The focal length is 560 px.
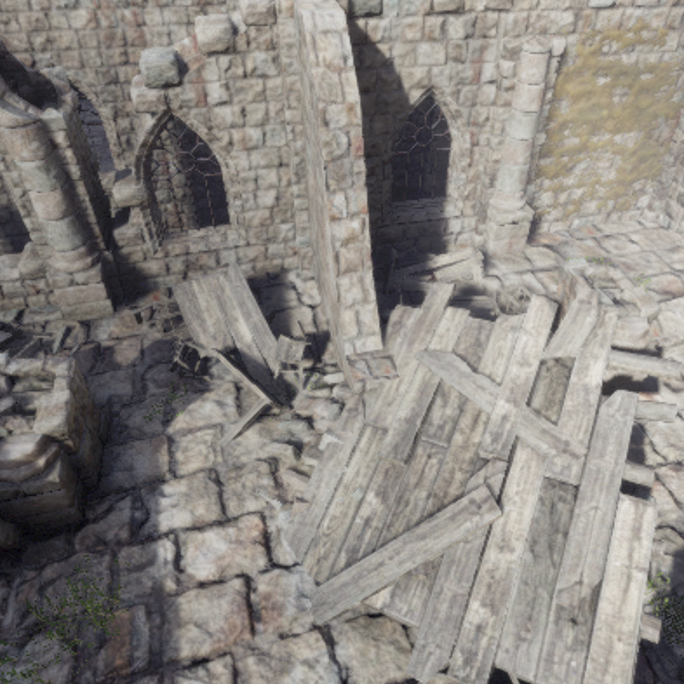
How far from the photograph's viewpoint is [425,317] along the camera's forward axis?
10.4 meters

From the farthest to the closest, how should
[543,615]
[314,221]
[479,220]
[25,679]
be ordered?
1. [479,220]
2. [314,221]
3. [25,679]
4. [543,615]

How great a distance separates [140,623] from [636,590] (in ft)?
21.3

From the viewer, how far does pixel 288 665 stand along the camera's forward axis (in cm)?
764

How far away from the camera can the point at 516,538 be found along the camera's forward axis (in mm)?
7689

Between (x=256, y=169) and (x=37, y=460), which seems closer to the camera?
(x=37, y=460)

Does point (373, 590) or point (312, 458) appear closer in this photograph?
point (373, 590)

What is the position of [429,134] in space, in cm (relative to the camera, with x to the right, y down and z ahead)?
(269, -637, 1647)

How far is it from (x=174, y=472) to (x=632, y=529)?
23.1 feet

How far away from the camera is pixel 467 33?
1074cm

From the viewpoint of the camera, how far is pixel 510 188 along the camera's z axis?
12903 mm

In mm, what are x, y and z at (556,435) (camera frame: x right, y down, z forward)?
(3206, 1370, 8217)

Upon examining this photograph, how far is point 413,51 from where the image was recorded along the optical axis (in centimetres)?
1077

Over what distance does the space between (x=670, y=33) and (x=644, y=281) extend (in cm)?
561

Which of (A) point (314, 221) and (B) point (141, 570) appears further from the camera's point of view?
(A) point (314, 221)

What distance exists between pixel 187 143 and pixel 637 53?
1138 centimetres

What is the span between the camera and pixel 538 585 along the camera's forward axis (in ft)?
24.0

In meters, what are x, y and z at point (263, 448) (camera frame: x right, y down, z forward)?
(-1.34, 1.82, 10.04)

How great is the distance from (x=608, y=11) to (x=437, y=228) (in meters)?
5.96

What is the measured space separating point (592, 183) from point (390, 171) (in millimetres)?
5631

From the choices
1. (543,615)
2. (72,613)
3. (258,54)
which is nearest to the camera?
(543,615)

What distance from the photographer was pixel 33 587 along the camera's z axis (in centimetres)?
848

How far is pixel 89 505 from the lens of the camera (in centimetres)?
938
